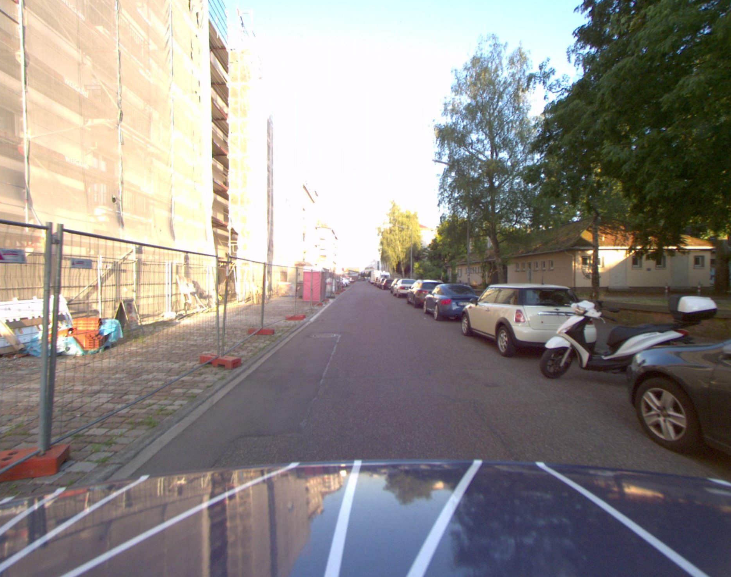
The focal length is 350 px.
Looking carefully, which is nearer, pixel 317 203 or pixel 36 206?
pixel 36 206

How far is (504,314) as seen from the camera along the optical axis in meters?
6.97

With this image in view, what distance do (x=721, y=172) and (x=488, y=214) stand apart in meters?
16.2

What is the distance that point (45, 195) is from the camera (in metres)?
9.72

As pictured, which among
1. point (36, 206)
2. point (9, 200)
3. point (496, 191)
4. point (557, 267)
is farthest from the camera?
point (557, 267)

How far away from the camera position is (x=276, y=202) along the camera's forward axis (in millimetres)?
30364

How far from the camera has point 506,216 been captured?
19677mm

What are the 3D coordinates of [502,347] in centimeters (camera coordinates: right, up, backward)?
(265, -113, -694)

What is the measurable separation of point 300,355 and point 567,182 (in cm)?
780

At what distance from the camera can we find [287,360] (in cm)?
738

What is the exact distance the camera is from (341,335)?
10.3 m

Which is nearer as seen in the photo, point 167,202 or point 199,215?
point 167,202

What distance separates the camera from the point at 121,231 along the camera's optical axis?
1068 centimetres

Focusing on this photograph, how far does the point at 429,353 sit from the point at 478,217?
15263 millimetres

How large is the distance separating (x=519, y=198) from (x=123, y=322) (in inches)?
734

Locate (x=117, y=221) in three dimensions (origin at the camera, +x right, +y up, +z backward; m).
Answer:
(-7.53, 2.03, -10.62)

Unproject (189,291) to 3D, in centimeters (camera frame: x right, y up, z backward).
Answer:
(-664, -11, -1327)

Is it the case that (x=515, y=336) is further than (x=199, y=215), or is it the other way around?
(x=199, y=215)

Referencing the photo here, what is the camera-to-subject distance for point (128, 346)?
8223 millimetres

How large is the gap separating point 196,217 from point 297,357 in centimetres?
1128

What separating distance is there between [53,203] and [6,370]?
4.30m

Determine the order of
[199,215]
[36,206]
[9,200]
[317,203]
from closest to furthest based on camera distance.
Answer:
[9,200] < [36,206] < [199,215] < [317,203]

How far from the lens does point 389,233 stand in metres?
69.8
